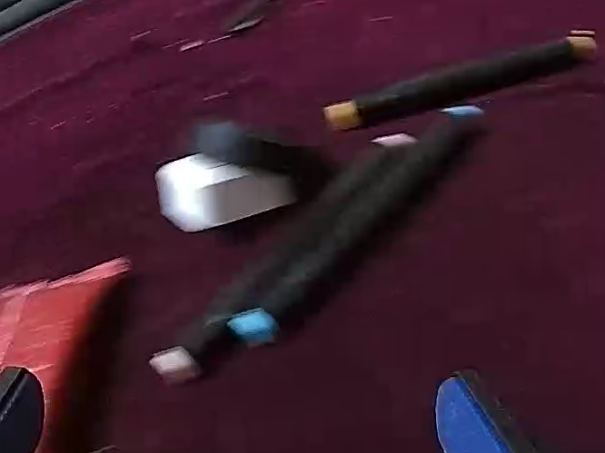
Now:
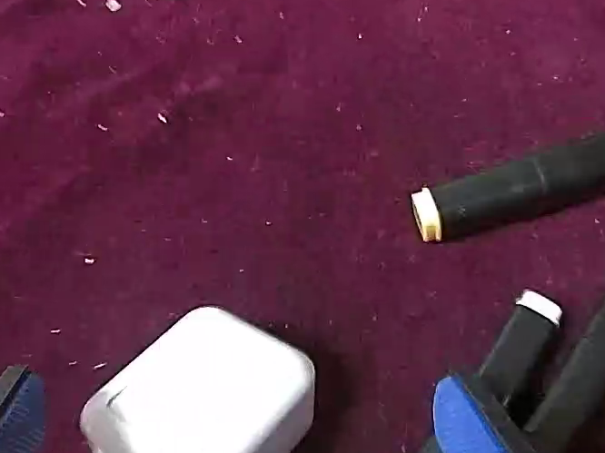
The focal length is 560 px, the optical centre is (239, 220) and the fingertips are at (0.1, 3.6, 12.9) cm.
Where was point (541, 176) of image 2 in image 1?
[410, 89]
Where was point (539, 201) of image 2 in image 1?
[411, 101]
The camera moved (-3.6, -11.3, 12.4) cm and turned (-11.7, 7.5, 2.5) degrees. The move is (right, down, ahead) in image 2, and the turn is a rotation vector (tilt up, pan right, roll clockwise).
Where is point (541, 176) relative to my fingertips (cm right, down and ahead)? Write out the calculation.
In image 1: (410, 89)
Lens distortion: large, but it mostly cancels out here
Without the rotation = (410, 89) rotated by (11.7, -7.5, -2.5) degrees = (333, -40)
Disparity in y = -40 - 176 = -216 px
Pixels from centre = -40 - 220 = -260 px
Depth = (focal length × move down - pixels from centre × move ahead) / disparity = (560 × (-11.3) - (-260) × 12.4) / (-216) = (-6328 - (-3224)) / (-216) = -3104 / (-216) = 14.4 cm
Right of the camera ≈ 8.7 cm
Down from the camera ≈ -1.3 cm
From the fingertips = (right, down, depth) - fingertips = (8.7, -1.3, 14.4) - (0.1, 3.6, 12.9) = (8.6, -4.9, 1.5) cm
Between the fingers? no
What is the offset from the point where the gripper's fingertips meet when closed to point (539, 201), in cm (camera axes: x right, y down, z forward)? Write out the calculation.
In image 1: (411, 101)
Lens distortion: large, but it mostly cancels out here
Without the rotation = (411, 101) rotated by (11.7, -7.5, -2.5) degrees = (334, -26)
Disparity in y = -26 - 201 = -227 px
Pixels from centre = -26 - 220 = -246 px
Depth = (focal length × move down - pixels from centre × move ahead) / disparity = (560 × (-11.3) - (-246) × 12.4) / (-227) = (-6328 - (-3050.4)) / (-227) = -3277.6 / (-227) = 14.4 cm
Right of the camera ≈ 8.6 cm
Down from the camera ≈ -0.5 cm
From the fingertips = (right, down, depth) - fingertips = (8.6, -0.5, 14.4) - (0.1, 3.6, 12.9) = (8.5, -4.1, 1.5) cm
Between the fingers? no
